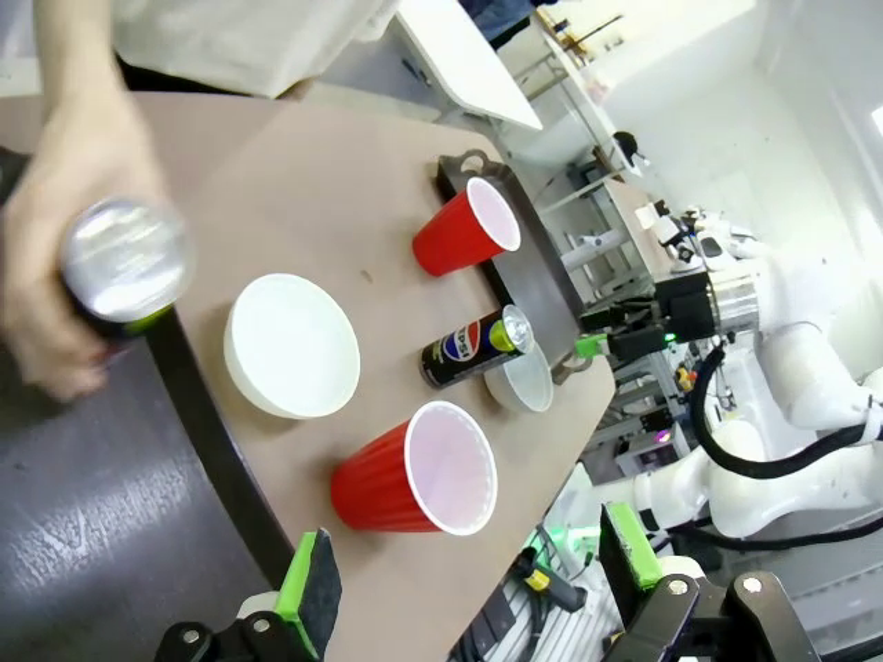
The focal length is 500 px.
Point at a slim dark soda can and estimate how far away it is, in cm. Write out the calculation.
Pixel: (491, 341)
Edges: (424, 373), (529, 323)
Size in pixels = √((529 - 424)² + (373 - 323)²) = 116 px
True size ≈ 12.0 cm
Distance = focal length · true size / size in pixels = 500 · 12.0 / 116 = 51.7 cm
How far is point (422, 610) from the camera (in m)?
0.399
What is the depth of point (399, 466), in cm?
32.4
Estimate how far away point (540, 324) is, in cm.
79.5
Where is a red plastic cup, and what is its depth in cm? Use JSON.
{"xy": [396, 497], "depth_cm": 32.7}
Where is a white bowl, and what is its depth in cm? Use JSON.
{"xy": [290, 338], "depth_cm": 35.2}
